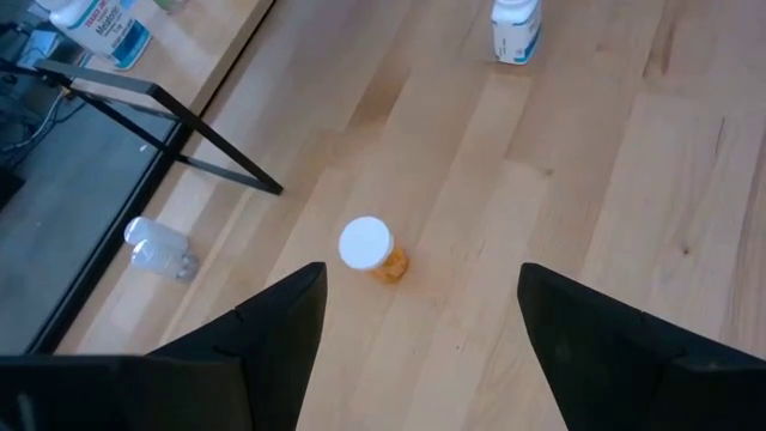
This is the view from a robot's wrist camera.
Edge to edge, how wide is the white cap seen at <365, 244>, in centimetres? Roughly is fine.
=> 5 centimetres
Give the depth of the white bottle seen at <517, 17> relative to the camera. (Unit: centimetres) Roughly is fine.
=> 36 centimetres
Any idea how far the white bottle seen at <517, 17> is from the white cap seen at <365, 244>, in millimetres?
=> 257 millimetres
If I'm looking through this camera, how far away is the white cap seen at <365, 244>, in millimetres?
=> 316 millimetres
